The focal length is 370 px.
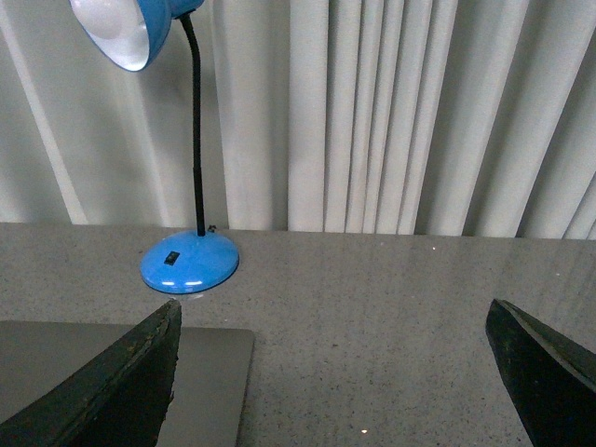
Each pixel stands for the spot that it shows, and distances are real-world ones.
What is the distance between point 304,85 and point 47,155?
1.448 ft

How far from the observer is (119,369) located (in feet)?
0.230

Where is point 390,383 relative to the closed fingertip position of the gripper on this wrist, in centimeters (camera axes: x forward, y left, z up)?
(27.3, -8.5, -13.5)

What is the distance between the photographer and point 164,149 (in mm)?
562

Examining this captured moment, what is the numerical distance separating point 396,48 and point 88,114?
449mm

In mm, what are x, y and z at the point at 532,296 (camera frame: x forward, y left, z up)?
(490, -311, -91)

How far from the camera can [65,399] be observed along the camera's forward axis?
63 mm

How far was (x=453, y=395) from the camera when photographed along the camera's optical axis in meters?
0.362

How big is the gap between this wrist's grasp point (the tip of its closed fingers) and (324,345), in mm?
334

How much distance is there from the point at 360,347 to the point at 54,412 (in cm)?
38.3

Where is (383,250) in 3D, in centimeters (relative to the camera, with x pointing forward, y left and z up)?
(57.9, -13.2, -3.5)

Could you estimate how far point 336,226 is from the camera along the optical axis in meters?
0.621

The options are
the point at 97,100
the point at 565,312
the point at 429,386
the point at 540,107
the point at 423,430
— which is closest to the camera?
the point at 423,430

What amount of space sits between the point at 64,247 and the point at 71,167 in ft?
0.413

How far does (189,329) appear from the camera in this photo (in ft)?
1.365

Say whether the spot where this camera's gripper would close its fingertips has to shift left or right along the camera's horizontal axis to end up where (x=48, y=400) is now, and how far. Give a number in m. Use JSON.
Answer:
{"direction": "left", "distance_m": 0.051}

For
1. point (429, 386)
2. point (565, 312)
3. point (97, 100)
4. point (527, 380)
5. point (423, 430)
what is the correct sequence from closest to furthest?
point (527, 380) < point (423, 430) < point (429, 386) < point (565, 312) < point (97, 100)

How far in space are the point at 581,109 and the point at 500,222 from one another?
0.193 m

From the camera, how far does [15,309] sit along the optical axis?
1.501 ft

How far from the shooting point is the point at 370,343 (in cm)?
41.8

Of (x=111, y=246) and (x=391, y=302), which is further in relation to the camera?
(x=111, y=246)

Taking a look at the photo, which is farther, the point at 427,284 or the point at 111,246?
the point at 111,246

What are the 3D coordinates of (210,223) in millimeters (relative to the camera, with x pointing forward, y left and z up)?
(643, 152, 9)

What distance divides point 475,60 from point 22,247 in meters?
0.720

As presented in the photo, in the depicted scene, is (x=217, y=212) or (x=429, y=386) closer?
(x=429, y=386)

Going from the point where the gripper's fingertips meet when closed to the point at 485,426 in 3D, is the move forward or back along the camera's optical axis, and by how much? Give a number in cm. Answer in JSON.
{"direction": "forward", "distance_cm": 23.4}

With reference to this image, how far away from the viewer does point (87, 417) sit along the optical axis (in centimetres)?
6.1
